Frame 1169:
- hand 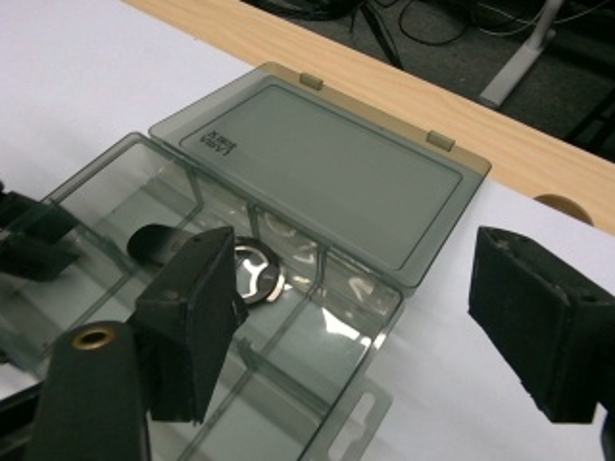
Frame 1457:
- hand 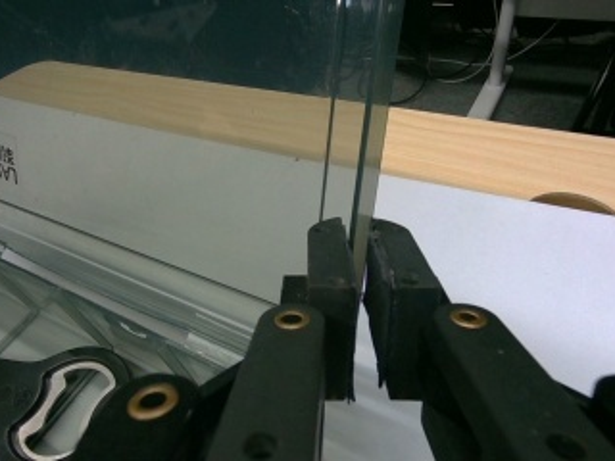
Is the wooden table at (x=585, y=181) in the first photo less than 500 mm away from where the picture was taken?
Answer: Yes.
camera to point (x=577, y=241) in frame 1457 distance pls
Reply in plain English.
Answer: From where the picture was taken, point (x=577, y=241) in frame 1457 is about 173 mm away.
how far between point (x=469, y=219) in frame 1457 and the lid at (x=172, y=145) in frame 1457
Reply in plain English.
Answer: A straight line from point (x=469, y=219) in frame 1457 to the lid at (x=172, y=145) in frame 1457 would be 133 mm long.
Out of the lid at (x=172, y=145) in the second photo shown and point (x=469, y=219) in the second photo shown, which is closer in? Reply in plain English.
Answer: Comparing how far the lid at (x=172, y=145) in the second photo shown and point (x=469, y=219) in the second photo shown are from the camera, the nearer is the lid at (x=172, y=145) in the second photo shown.
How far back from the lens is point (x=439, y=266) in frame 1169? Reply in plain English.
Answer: The camera sees point (x=439, y=266) in frame 1169 at a depth of 260 mm.
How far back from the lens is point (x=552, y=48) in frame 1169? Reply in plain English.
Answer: From where the picture was taken, point (x=552, y=48) in frame 1169 is about 1449 mm away.
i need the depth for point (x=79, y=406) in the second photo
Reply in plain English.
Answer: The distance from the camera to point (x=79, y=406) in the second photo is 156 mm.
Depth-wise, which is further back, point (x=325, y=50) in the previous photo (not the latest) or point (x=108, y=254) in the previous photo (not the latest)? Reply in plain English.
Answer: Depth comparison of point (x=325, y=50) in the previous photo (not the latest) and point (x=108, y=254) in the previous photo (not the latest): the farther is point (x=325, y=50) in the previous photo (not the latest).
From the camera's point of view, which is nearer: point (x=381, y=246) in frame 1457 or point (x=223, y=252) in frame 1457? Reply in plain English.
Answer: Depth-wise, of point (x=381, y=246) in frame 1457 and point (x=223, y=252) in frame 1457, the nearer is point (x=381, y=246) in frame 1457.
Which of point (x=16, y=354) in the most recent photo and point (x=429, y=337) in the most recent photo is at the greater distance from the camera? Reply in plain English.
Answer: Ranking point (x=16, y=354) in the most recent photo and point (x=429, y=337) in the most recent photo by depth, the farther comes out as point (x=16, y=354) in the most recent photo.
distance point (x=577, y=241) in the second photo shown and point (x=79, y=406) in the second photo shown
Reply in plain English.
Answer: The real-world distance between point (x=577, y=241) in the second photo shown and point (x=79, y=406) in the second photo shown is approximately 208 mm.
